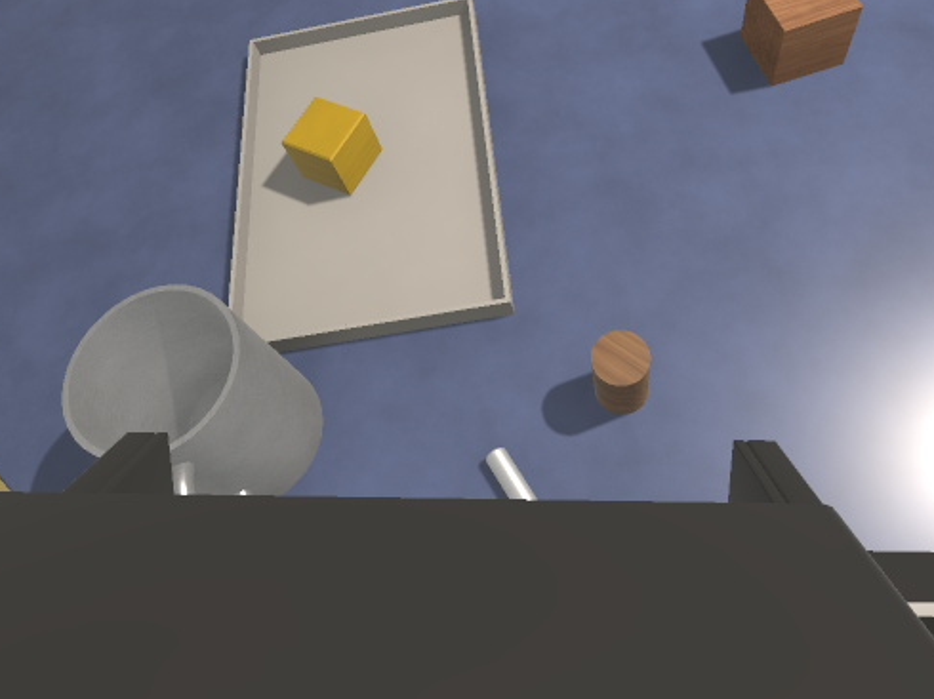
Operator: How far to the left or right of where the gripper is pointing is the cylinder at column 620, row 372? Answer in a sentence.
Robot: It's 0.066 m right.
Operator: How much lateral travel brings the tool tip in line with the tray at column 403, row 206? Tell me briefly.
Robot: Roughly 0.057 m left.
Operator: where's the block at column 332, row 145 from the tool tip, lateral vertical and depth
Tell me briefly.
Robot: Roughly 0.099 m left, 0.032 m up and 0.349 m forward.
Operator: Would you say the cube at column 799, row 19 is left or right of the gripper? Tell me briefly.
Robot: Right for the cube at column 799, row 19.
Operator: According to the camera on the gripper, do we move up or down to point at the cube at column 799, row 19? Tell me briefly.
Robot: Looks like up.
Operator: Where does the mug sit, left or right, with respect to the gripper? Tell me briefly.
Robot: The mug? left.
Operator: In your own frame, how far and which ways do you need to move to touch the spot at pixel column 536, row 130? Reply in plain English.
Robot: 0.030 m right, 0.040 m up and 0.389 m forward in the hand's frame.
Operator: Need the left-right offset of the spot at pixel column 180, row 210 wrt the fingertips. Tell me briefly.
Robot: Should be 0.217 m left.
